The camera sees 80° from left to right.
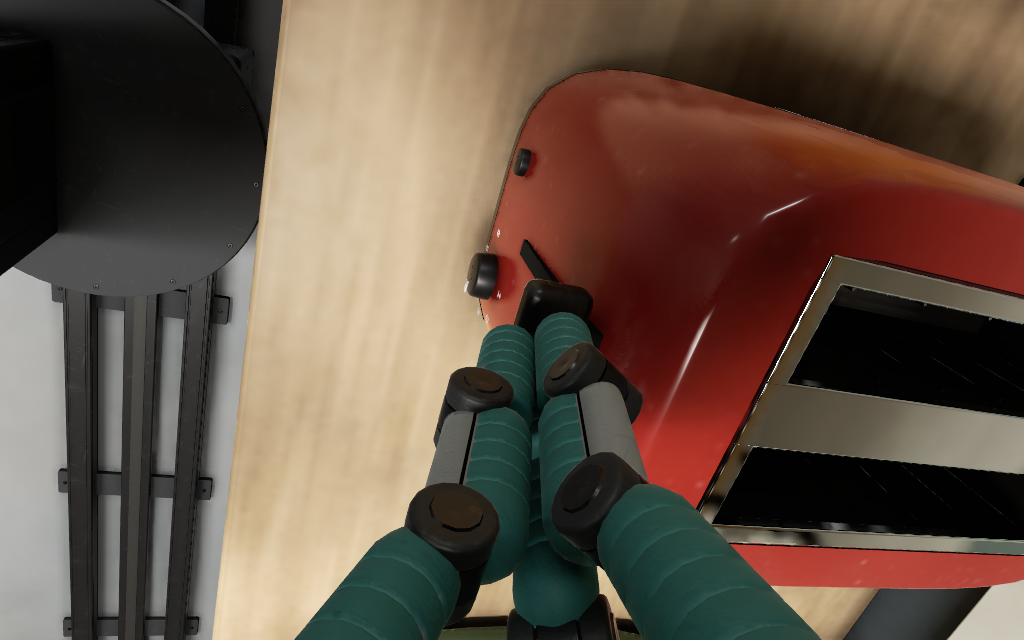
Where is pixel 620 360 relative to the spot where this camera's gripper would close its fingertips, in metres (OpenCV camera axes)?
(0.026, -0.002, 0.021)

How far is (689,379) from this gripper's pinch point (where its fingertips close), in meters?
0.04

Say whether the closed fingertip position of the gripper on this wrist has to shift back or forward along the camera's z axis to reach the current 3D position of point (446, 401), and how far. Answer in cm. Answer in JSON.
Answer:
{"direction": "back", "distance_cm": 3.2}

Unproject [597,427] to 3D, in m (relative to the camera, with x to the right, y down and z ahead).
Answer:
(0.016, 0.020, 0.111)

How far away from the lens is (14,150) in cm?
70.4

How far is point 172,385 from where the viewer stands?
1.26 metres

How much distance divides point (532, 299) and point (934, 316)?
0.21 m

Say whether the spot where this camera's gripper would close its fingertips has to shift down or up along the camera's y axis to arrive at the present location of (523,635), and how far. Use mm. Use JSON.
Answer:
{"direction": "down", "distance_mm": 39}

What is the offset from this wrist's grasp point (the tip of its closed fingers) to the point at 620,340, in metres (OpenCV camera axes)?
(0.026, -0.008, 0.021)

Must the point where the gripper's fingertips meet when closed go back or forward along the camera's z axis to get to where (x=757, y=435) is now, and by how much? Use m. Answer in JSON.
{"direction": "forward", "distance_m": 0.020}

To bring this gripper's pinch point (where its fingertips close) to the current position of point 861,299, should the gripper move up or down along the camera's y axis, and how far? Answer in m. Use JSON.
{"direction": "up", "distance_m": 0.023}

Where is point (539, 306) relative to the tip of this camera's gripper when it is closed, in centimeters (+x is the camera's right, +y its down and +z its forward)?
(0.1, -1.8, 1.5)

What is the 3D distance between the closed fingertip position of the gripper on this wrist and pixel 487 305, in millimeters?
156

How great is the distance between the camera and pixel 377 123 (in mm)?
302

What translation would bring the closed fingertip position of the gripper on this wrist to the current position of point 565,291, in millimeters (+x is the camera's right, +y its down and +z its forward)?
(9, -23, 17)

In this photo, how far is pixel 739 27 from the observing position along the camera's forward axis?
31.8cm

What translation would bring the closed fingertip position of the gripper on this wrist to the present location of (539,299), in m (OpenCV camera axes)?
(0.001, -0.020, 0.014)

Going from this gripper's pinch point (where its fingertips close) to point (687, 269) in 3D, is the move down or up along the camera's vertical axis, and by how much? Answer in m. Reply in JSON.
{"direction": "up", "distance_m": 0.028}
